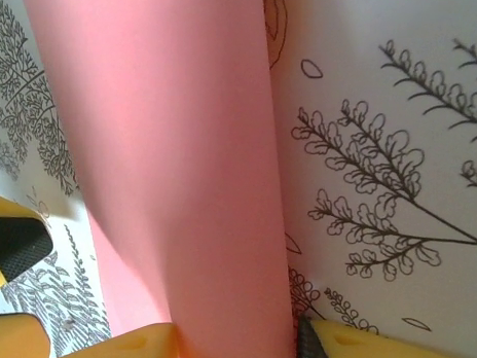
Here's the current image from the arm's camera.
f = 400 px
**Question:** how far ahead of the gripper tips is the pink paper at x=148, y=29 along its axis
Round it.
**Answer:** about 1 centimeter

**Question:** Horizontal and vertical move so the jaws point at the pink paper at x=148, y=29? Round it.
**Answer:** left by 2 centimeters, up by 7 centimeters

